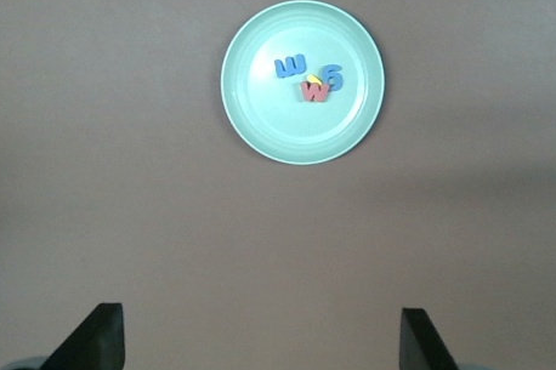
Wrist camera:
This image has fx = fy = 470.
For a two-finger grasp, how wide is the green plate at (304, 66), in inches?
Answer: 7.9 in
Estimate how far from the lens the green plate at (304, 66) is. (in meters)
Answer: 0.588 m
